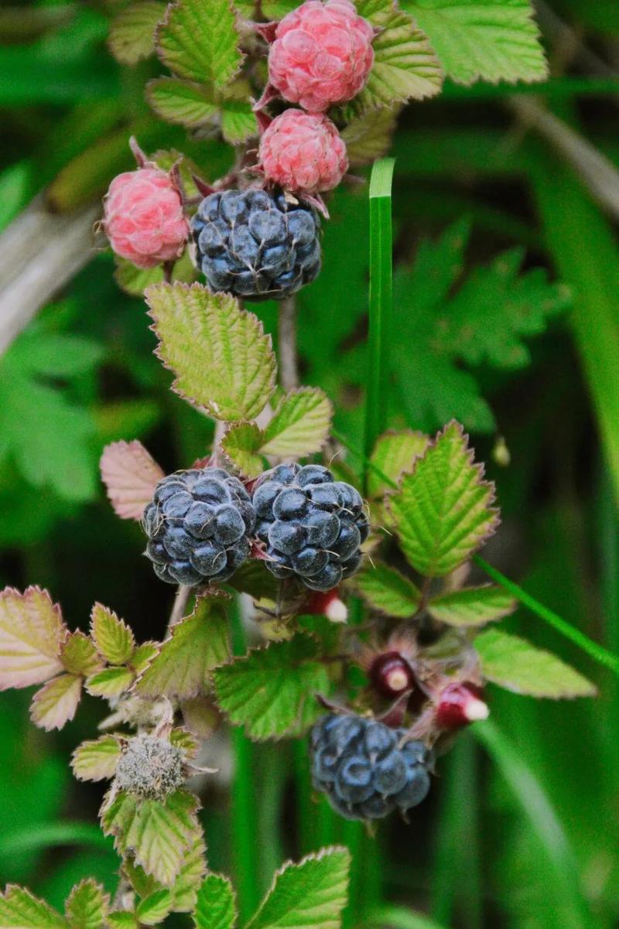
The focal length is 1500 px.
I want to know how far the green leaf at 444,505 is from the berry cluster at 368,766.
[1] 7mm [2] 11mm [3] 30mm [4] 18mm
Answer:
[3] 30mm
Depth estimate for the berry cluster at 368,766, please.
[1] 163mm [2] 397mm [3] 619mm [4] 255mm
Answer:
[1] 163mm
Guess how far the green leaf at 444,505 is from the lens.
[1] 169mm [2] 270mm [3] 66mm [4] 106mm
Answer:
[1] 169mm
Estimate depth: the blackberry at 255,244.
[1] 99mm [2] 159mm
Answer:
[2] 159mm
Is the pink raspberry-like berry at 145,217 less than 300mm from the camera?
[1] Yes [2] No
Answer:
[1] Yes
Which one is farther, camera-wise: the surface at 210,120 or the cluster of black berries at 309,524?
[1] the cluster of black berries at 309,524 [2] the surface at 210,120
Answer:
[2] the surface at 210,120
